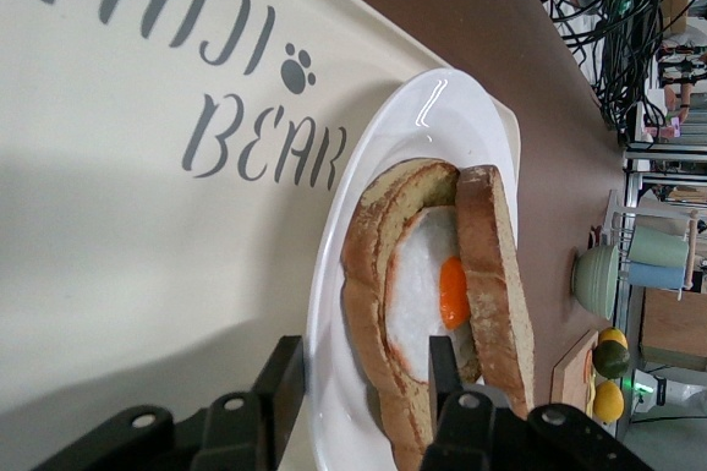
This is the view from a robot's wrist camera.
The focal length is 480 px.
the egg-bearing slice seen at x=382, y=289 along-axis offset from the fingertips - 24 mm.
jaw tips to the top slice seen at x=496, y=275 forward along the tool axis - 43 mm.
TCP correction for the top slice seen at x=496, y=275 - Right 54 mm, up 18 mm.
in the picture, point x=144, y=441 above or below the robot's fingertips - Below.
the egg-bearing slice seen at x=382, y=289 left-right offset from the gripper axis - Right 5 mm.
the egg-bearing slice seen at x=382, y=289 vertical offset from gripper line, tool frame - Up 18 mm.
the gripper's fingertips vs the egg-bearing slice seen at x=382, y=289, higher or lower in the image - Lower.
